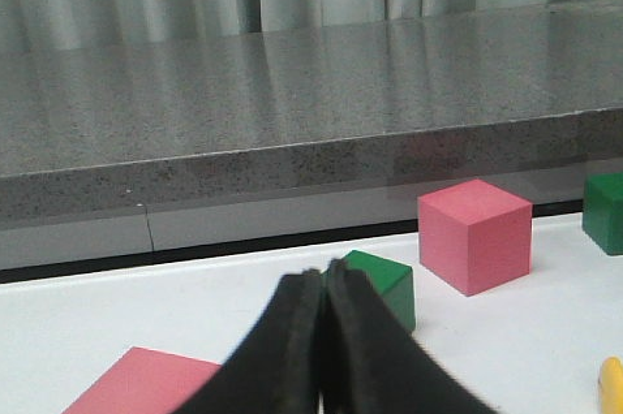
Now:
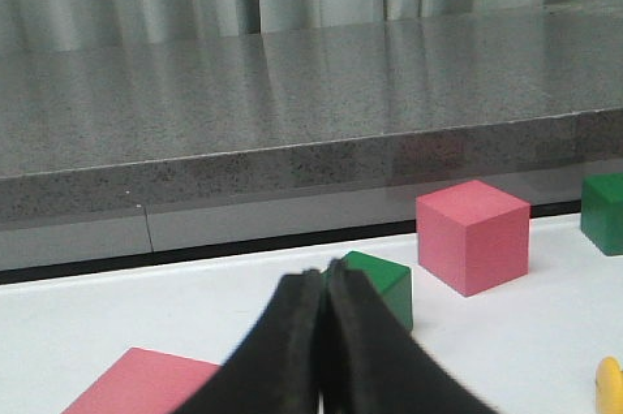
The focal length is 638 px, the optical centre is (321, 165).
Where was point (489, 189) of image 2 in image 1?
[490, 188]
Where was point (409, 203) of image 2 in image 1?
[411, 202]
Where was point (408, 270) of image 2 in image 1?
[410, 269]
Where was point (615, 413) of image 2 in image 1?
[618, 413]
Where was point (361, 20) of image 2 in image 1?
[363, 19]
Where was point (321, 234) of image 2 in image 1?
[322, 234]
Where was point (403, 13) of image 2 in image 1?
[404, 12]
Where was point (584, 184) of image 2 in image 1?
[586, 183]
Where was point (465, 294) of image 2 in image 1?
[467, 294]
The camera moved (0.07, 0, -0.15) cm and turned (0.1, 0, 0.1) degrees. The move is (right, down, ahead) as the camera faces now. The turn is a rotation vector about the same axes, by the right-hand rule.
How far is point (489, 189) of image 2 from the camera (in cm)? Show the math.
In image 1: (490, 188)
Lens distortion: small
With the camera's turn undone = (490, 188) rotated by (-0.1, 0, -0.1) degrees = (490, 189)
Disparity in x = 490 - 489 = 1 px, too small to triangulate
Estimated depth: about 50.3 cm
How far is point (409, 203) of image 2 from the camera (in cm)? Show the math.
In image 1: (411, 202)
Lens distortion: small
With the camera's turn undone = (411, 202) rotated by (-0.1, 0, -0.1) degrees = (411, 203)
Disparity in x = 411 - 409 = 2 px, too small to triangulate
Estimated depth: about 56.5 cm
